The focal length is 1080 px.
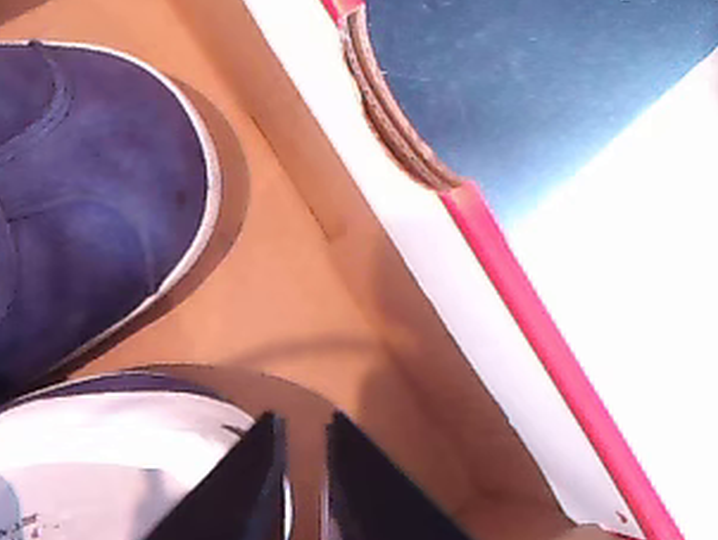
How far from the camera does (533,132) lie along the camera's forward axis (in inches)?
13.50

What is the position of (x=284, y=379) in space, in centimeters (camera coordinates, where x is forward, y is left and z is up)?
(31.5, 2.2, -3.2)

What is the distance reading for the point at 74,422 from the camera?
232 mm

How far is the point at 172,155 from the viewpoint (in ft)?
0.894

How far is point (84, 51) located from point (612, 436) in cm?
16.2

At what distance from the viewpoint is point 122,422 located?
0.751ft

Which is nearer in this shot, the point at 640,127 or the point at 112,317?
the point at 112,317

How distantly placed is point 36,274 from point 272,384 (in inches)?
3.39

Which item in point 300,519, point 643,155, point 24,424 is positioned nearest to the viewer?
point 24,424

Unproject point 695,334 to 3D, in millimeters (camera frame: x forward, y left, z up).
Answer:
(355, -107, -20)

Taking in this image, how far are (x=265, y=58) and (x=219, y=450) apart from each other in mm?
107

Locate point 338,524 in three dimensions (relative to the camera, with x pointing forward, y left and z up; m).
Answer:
(0.108, 0.002, -0.025)

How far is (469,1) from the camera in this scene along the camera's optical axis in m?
0.341

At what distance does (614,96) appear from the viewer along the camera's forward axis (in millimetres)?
351

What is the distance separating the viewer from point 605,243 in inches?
13.84

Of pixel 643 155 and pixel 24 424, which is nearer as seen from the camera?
pixel 24 424

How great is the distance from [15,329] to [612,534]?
140 millimetres

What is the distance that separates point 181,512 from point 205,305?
21.1 centimetres

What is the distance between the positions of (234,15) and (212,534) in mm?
198

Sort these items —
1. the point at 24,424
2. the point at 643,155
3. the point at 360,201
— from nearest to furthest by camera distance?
the point at 24,424
the point at 360,201
the point at 643,155

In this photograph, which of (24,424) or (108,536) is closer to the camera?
(24,424)

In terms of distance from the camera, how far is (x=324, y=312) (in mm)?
320

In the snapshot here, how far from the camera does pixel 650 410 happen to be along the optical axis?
13.70 inches
